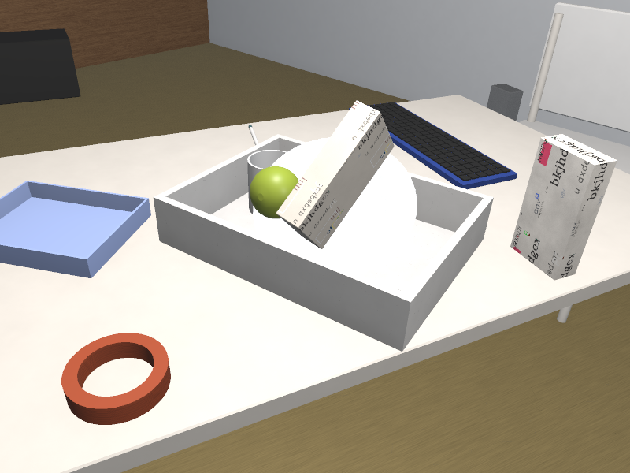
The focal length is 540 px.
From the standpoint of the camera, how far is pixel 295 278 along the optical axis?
2.218 feet

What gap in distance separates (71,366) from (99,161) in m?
0.569

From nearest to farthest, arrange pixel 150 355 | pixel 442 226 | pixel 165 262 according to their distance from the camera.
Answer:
1. pixel 150 355
2. pixel 165 262
3. pixel 442 226

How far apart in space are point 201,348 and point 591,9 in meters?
1.654

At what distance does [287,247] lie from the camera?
0.672m

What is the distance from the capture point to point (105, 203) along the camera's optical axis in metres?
0.872

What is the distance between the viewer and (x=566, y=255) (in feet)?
2.428

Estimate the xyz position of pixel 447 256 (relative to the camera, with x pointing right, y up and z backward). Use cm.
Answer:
(16.6, -2.5, -67.1)

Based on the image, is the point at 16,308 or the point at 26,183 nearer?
the point at 16,308

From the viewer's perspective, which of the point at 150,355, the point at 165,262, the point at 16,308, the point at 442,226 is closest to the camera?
the point at 150,355

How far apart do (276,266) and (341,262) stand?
0.329 ft

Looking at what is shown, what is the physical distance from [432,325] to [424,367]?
0.901 m

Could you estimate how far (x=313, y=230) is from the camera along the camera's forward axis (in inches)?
27.87

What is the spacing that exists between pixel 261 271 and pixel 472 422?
91.5cm

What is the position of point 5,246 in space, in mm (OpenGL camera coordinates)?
(-419, -13, -727)

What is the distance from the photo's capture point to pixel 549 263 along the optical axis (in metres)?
0.763

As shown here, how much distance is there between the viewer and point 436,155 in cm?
107.4

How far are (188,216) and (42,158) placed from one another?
0.471 m

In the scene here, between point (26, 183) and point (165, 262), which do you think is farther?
point (26, 183)

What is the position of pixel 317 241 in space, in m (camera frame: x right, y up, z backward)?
(0.004, -0.007, -0.734)

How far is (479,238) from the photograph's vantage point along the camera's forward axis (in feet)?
2.667

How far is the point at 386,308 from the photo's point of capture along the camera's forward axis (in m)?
0.614

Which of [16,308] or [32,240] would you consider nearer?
[16,308]
